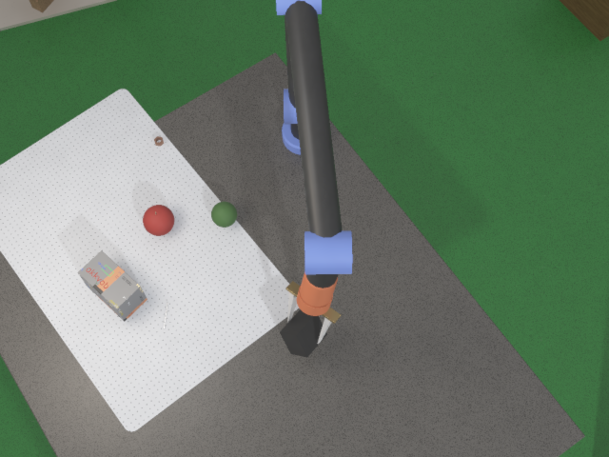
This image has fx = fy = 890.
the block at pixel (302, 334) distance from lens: 1.74 meters
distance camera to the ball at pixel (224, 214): 1.91 meters
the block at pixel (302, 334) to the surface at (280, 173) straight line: 0.43 meters
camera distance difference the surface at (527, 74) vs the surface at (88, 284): 1.28 meters
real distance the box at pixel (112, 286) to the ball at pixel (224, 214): 0.28 meters
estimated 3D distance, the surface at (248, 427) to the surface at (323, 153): 0.59 meters
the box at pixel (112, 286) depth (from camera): 1.82 meters
